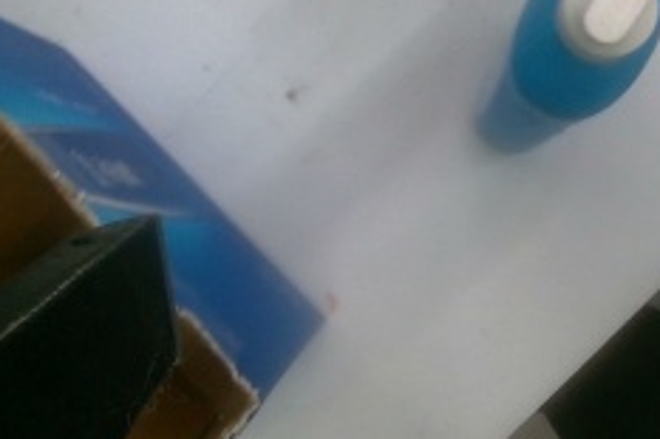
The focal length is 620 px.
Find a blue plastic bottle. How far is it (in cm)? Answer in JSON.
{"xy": [596, 12], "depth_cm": 20.1}
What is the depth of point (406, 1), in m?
0.394
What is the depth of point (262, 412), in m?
0.402
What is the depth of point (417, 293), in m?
0.400
